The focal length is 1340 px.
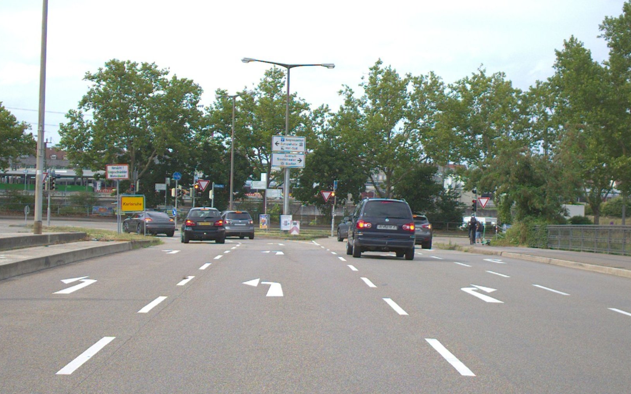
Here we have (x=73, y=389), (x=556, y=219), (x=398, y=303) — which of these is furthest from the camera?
(x=556, y=219)

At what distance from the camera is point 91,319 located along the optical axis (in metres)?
15.6

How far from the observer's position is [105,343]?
13.2 meters

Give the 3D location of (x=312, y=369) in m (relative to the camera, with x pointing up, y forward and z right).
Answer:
(-1.47, 11.43, -0.02)

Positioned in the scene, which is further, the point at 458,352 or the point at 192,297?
the point at 192,297

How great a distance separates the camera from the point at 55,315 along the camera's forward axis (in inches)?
635

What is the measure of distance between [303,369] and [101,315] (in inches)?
213

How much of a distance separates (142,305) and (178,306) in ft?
1.58

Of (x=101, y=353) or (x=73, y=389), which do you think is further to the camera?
(x=101, y=353)

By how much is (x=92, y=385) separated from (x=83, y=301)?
7896mm

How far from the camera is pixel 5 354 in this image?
12253 mm

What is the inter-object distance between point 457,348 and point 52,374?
14.5 feet

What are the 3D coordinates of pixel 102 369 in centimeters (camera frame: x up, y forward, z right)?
(-144, 1125, -179)

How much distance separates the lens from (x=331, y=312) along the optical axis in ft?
56.7

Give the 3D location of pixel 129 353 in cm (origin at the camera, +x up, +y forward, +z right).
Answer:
(-143, 1228, -171)

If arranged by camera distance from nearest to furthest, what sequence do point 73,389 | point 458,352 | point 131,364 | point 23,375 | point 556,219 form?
point 73,389
point 23,375
point 131,364
point 458,352
point 556,219

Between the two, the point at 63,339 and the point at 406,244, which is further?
the point at 406,244

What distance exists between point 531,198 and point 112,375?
190 feet

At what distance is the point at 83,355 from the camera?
12.2 m

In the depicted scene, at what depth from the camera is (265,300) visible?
1901cm

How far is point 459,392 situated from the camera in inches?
406

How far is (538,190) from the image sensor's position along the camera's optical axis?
65.8m

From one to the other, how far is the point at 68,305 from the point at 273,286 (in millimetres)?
5216
